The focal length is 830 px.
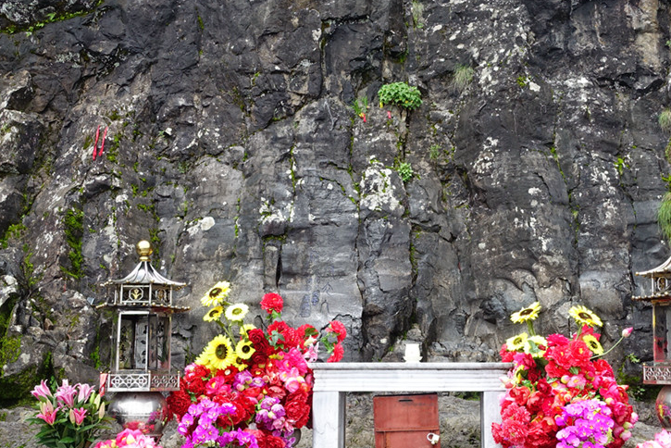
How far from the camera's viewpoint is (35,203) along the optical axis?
13083 mm

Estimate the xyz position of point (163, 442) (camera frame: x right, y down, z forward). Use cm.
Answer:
(-193, 247, 939)

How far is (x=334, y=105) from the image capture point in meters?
13.0

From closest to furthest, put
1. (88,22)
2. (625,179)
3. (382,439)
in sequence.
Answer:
(382,439), (625,179), (88,22)

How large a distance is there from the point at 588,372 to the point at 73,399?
13.2 ft

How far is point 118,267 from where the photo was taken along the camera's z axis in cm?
1230

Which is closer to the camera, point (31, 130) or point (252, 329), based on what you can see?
point (252, 329)

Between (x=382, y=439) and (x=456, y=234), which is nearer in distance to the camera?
(x=382, y=439)

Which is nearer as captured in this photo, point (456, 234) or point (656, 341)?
point (656, 341)

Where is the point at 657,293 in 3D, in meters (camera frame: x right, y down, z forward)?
(2.94, 0.64, 7.35)

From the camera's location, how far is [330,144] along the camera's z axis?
41.5 feet

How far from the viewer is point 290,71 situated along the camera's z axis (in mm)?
13077

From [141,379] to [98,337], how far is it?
4.64m

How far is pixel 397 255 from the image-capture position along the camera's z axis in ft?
38.8

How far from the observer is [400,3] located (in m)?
13.6

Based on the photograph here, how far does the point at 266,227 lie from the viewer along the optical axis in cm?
1203

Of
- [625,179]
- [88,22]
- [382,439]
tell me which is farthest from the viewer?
[88,22]

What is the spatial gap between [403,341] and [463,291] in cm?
127

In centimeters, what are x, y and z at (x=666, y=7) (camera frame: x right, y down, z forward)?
(516, -336, 1262)

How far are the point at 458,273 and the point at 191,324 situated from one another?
3942 mm

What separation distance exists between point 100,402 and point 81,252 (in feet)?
20.7

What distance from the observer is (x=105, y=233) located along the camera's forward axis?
12493 mm

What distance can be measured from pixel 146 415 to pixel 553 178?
7052 millimetres
